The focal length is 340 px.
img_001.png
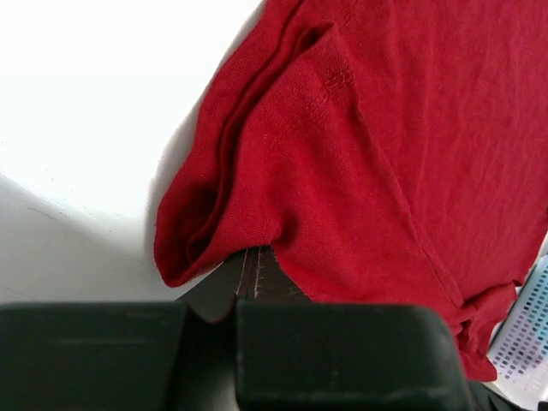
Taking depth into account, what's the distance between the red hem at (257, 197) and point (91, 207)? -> 6.0 cm
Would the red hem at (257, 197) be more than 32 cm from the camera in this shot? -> No
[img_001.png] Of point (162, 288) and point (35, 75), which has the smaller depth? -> Point (35, 75)
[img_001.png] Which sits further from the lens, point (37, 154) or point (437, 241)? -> Point (437, 241)
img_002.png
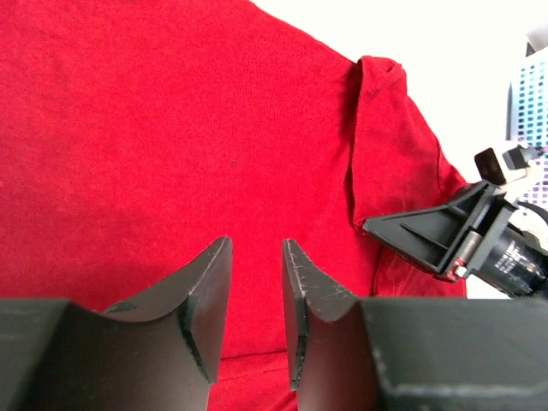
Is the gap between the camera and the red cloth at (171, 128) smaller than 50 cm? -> Yes
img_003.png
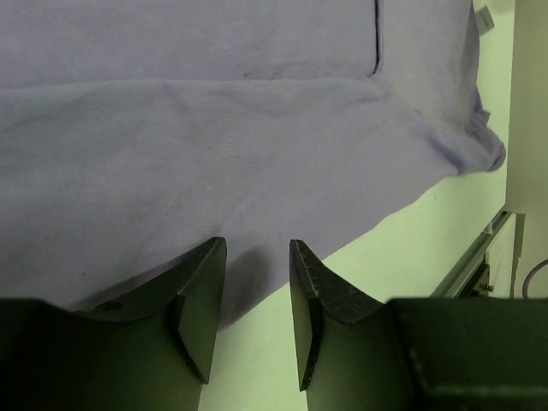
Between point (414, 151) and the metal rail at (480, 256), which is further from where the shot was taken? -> The metal rail at (480, 256)
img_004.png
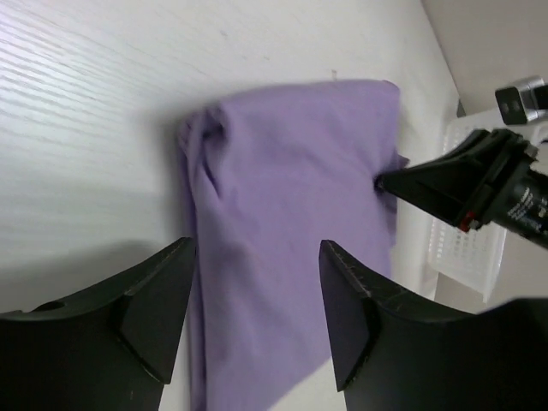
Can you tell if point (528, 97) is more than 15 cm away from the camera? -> Yes
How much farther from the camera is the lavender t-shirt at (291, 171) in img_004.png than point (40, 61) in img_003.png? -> 13.9 cm
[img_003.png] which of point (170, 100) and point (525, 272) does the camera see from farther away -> Point (525, 272)
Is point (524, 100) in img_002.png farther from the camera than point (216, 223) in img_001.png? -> Yes
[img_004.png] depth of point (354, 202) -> 32.3 cm
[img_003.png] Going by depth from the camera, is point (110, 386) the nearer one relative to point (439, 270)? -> Yes
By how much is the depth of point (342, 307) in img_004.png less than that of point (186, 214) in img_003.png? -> 4.2 cm
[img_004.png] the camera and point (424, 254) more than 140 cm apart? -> No
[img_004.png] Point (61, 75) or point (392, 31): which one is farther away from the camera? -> Point (392, 31)
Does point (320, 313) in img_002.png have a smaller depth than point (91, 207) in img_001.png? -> Yes
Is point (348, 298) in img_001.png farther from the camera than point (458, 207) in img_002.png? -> No
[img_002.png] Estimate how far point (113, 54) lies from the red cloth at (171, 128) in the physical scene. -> 5.5 cm
